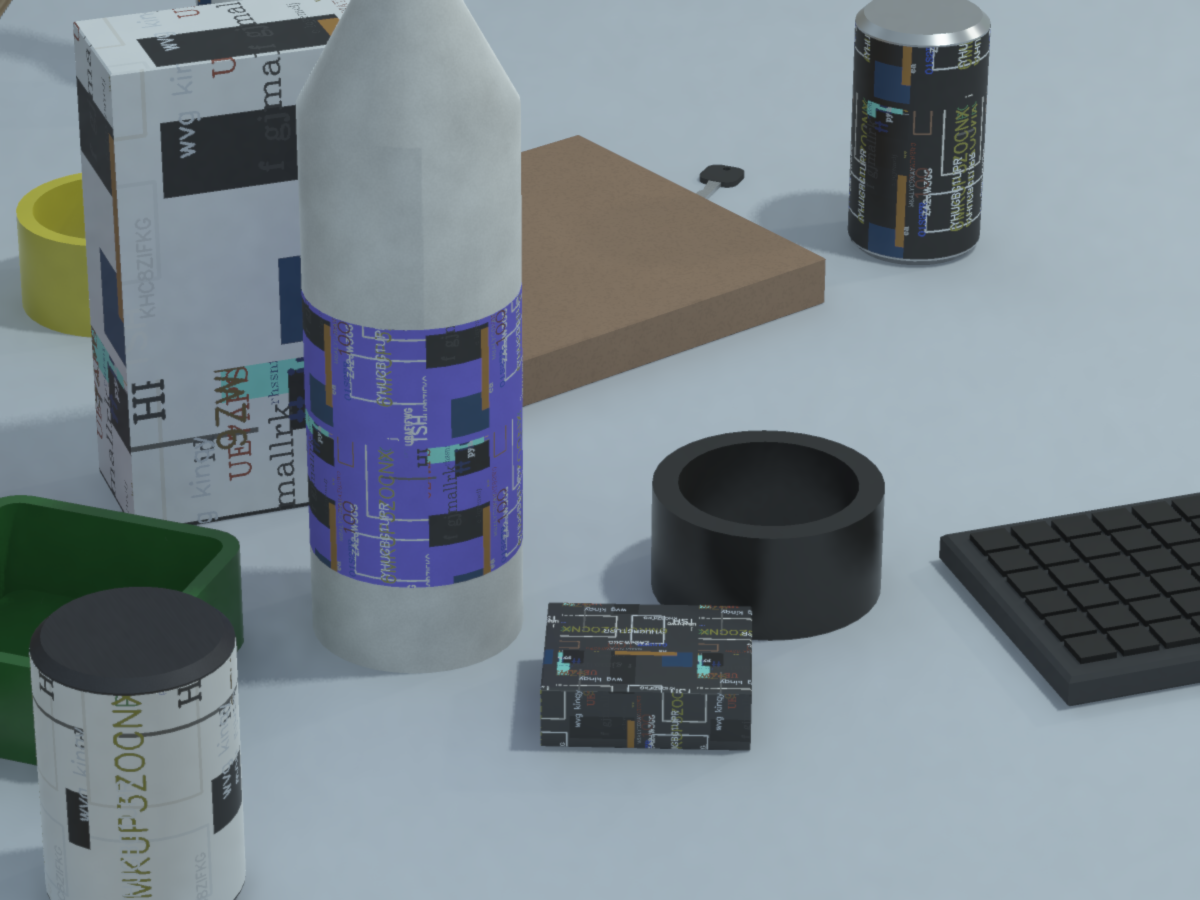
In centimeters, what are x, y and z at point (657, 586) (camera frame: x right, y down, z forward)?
(2.4, 5.7, 170.4)

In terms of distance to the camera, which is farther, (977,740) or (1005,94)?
(1005,94)

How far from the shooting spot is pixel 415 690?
1.64 meters

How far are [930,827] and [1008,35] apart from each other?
83.1 centimetres

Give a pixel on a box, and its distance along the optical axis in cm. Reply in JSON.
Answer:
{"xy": [647, 676], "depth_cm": 159.8}

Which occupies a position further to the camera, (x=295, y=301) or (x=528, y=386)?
(x=528, y=386)

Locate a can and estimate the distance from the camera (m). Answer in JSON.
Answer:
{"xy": [918, 129], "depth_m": 1.971}

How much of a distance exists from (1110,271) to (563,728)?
524 millimetres

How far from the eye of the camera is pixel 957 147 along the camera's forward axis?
198.0 cm

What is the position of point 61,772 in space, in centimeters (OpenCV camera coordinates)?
(-19.3, 11.6, 145.7)

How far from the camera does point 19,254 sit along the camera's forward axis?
1.95 m

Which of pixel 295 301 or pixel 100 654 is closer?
pixel 100 654

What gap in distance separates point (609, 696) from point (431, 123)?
0.23 metres

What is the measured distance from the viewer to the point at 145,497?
5.739 feet

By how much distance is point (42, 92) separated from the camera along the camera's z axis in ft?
7.23

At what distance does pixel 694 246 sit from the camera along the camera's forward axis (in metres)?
1.97

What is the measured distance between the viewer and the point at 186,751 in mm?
1449

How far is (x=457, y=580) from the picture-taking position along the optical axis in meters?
1.64

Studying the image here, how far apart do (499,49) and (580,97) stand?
8.3 cm
